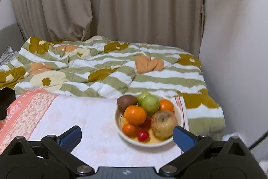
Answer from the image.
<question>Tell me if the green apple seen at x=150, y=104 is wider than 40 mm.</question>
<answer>yes</answer>
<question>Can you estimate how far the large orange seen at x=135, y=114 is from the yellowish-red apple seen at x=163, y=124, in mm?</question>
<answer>about 75 mm</answer>
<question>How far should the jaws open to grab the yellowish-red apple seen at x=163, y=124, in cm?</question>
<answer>about 6.9 cm</answer>
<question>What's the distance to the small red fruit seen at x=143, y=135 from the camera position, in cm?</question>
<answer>about 35.7 cm</answer>
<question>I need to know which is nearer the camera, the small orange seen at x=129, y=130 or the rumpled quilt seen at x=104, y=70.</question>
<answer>the small orange</answer>
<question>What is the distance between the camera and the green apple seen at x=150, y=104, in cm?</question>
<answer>about 38.0 cm</answer>
